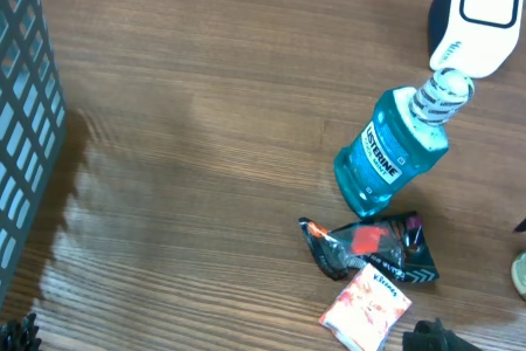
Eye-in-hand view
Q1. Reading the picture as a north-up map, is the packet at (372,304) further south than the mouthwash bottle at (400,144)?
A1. Yes.

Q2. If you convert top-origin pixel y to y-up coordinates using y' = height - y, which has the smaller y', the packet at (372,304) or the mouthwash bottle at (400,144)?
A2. The packet.

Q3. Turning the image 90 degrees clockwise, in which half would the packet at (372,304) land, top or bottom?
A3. Bottom.

